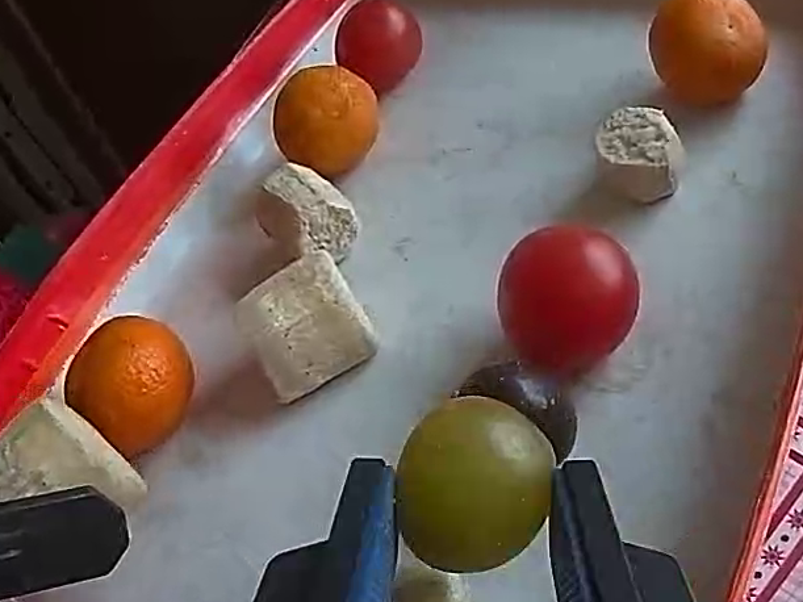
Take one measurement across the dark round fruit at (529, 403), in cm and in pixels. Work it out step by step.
Physical size: about 2.4 cm
Edge pixels: (477, 370), (575, 433)
Apparent size = sqrt((575 - 477)^2 + (433 - 370)^2) = 117 px
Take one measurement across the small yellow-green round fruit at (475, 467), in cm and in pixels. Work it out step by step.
Physical size: about 2.8 cm
Edge pixels: (475, 397), (475, 571)
Apparent size = 571 - 397 = 174 px
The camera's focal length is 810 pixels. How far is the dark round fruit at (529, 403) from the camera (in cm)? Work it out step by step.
Distance = focal length * physical size / apparent size = 810 * 2.4 / 117 = 16.6 cm
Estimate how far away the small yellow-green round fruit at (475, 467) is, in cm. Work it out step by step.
Distance = focal length * physical size / apparent size = 810 * 2.8 / 174 = 13.0 cm
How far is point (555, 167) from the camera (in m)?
0.234
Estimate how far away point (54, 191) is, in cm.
115.4
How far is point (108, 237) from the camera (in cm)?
23.9
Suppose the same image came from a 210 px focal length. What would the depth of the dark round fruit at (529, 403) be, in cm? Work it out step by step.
Distance = focal length * physical size / apparent size = 210 * 2.4 / 117 = 4.3 cm
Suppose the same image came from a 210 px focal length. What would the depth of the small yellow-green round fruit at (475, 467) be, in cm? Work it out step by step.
Distance = focal length * physical size / apparent size = 210 * 2.8 / 174 = 3.4 cm
